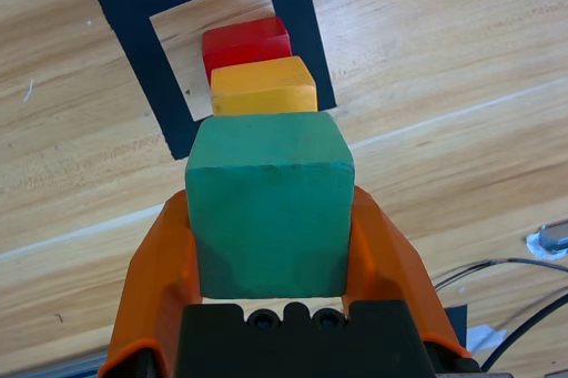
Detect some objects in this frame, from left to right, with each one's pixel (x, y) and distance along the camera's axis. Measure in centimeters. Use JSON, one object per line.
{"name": "red cube", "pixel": [267, 38], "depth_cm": 19.5}
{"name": "yellow cube", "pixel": [283, 84], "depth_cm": 16.7}

